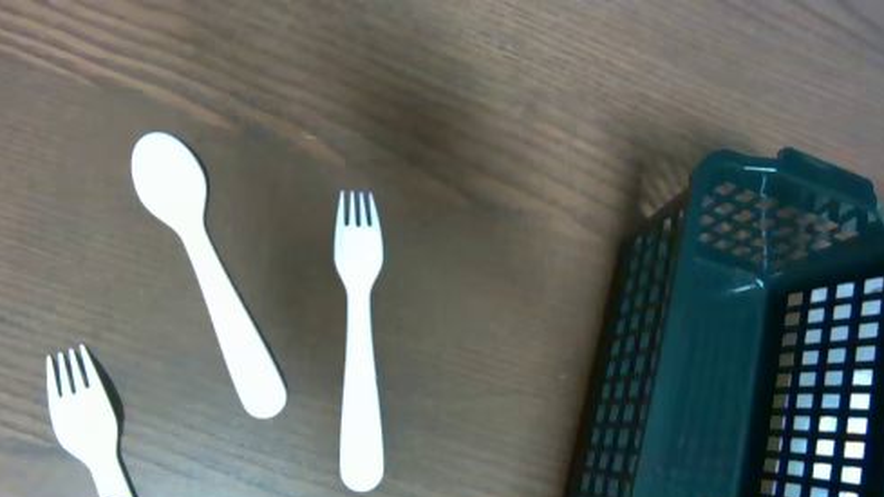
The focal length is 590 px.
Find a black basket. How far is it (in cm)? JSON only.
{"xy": [747, 407], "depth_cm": 34.8}
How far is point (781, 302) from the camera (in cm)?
34.8
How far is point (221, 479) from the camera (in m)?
0.290
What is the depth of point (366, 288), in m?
0.317
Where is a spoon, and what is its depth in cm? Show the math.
Pixel: (169, 174)
Edge pixels: (146, 135), (283, 408)
Size in pixels = sqrt((283 - 146)^2 + (408 - 135)^2) = 305 px
True size ≈ 16.0 cm
Depth = focal length * true size / size in pixels = 590 * 16.0 / 305 = 31.0 cm
